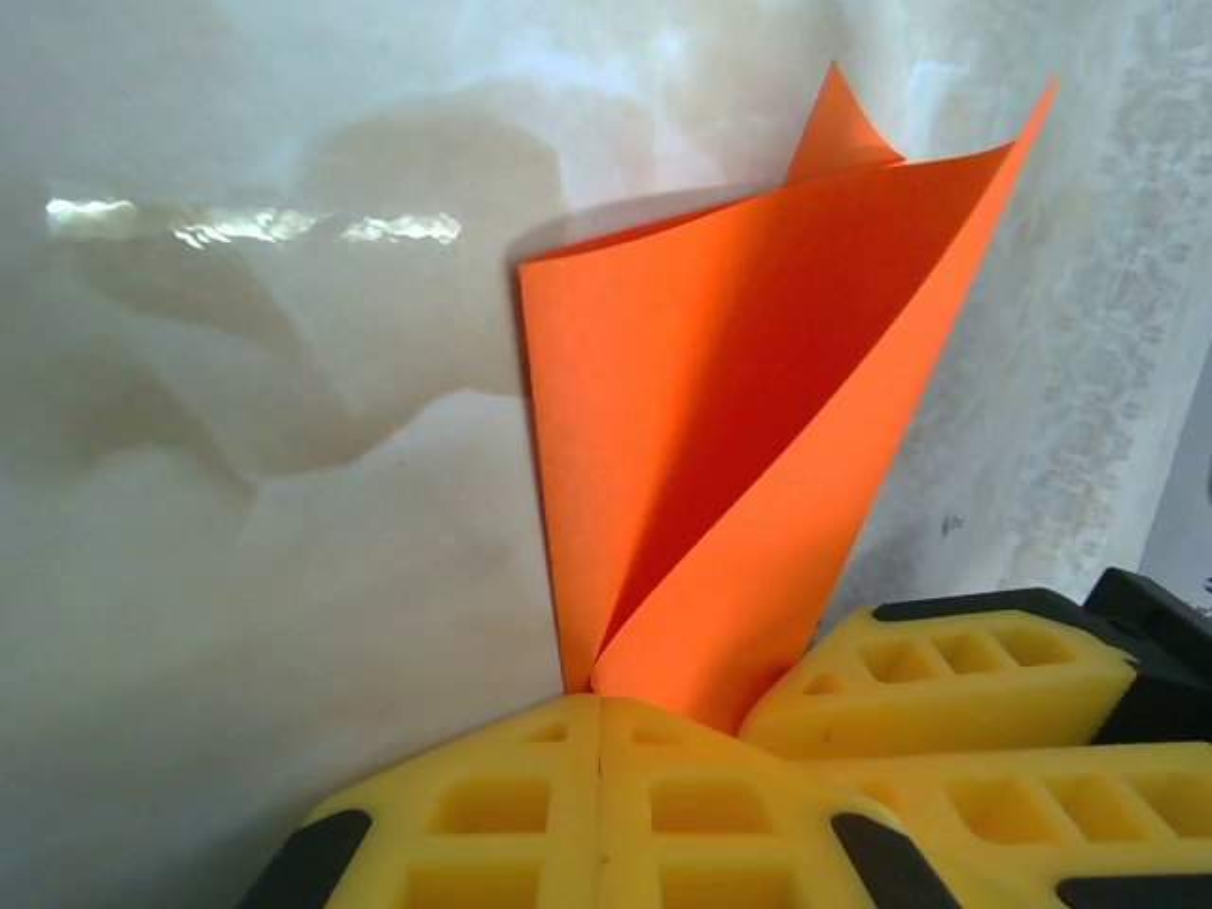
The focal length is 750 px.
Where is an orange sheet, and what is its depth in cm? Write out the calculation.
Location: (733, 355)
Opposite edges: (564, 682), (836, 71)
Apparent span = √((836 − 564)² + (682 − 71)²) = 669 px
True span ≈ 8.4 cm
Distance from the camera = focal length × true span / apparent span = 750 × 8.4 / 669 = 9.4 cm
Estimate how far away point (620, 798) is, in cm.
6.5
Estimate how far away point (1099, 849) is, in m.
0.08
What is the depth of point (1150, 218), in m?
0.25
